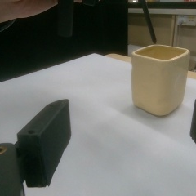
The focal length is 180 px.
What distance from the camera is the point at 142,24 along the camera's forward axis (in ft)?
4.999

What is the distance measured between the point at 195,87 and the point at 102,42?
800 mm

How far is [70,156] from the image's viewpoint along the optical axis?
0.267 meters

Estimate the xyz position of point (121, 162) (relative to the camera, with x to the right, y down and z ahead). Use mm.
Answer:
(33, 90, 243)

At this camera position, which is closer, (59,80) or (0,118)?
(0,118)

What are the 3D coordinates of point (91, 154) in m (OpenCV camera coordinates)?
(-0.010, 0.084, 0.264)

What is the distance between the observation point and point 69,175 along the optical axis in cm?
23.7

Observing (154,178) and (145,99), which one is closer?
(154,178)

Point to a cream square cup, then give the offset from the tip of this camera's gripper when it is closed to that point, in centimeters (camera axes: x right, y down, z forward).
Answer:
(159, 77), offset (7.9, -4.0, 16.5)

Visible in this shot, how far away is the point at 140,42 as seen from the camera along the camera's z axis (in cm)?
162.2

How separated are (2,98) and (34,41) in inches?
17.77

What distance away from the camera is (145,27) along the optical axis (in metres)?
1.525

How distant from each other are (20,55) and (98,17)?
1.609ft

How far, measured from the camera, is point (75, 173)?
9.41 inches

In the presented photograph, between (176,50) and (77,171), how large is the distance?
266 mm

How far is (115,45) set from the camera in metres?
1.186

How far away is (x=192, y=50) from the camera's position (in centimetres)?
137.8

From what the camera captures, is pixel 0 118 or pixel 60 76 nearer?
pixel 0 118
